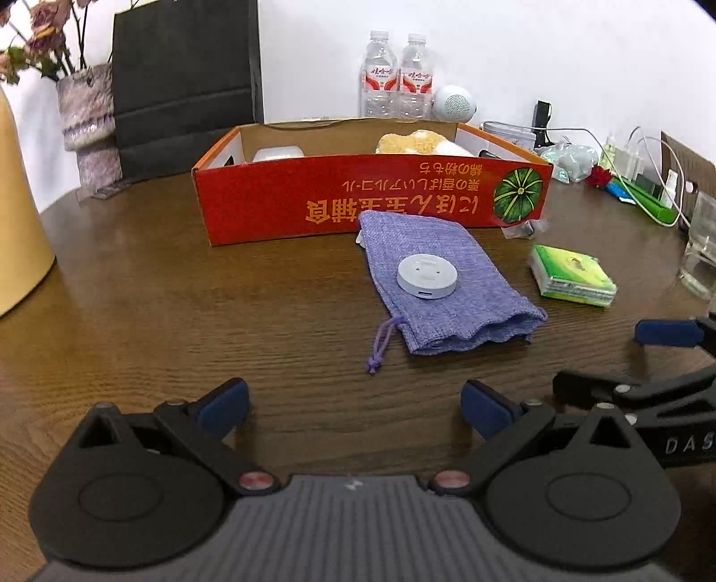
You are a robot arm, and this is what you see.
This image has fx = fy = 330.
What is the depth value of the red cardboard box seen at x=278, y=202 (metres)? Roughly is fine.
approx. 0.25 m
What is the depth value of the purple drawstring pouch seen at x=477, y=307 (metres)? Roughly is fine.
approx. 0.19 m
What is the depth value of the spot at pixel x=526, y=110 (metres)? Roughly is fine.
approx. 0.56 m
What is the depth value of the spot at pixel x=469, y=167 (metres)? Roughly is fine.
approx. 0.25 m
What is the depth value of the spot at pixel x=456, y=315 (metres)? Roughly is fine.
approx. 0.19 m
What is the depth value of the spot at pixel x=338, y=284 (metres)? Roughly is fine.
approx. 0.22 m
